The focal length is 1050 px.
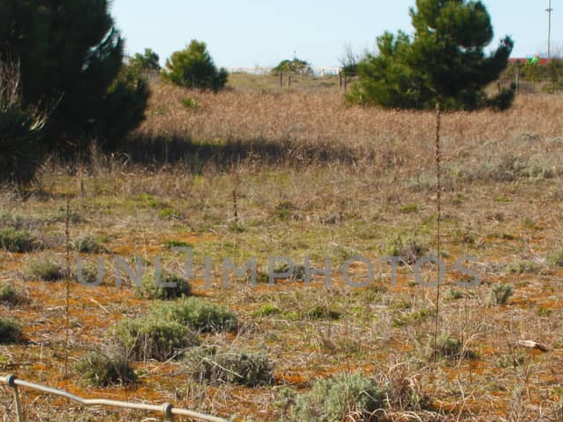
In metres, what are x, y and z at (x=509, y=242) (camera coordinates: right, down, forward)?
(2.11, 0.30, 9.75)

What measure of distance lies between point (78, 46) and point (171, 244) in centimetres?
672

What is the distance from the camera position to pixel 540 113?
25373 mm

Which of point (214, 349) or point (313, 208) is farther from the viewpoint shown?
point (313, 208)

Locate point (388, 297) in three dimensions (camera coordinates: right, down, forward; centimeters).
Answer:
(76, 62, 746)

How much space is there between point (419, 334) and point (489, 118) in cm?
1755

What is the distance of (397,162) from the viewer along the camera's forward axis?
49.7 feet

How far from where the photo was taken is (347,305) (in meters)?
7.18

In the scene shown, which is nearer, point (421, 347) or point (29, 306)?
point (421, 347)

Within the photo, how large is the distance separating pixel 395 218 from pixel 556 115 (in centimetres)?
1466

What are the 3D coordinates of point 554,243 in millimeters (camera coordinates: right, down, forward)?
(2522, 306, 9717)

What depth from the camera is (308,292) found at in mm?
7578

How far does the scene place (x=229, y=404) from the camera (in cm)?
503

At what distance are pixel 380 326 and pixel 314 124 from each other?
14855 mm

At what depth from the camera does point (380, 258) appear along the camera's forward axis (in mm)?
8879

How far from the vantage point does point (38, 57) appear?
1468 cm

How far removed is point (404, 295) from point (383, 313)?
67 centimetres

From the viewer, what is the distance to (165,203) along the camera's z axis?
11.8 metres

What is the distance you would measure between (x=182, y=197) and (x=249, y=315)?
5499 mm

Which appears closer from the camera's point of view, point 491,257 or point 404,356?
point 404,356

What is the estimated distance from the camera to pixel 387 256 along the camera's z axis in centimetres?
893

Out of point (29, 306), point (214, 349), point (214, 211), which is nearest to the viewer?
point (214, 349)

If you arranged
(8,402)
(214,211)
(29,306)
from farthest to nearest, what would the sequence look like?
(214,211) → (29,306) → (8,402)
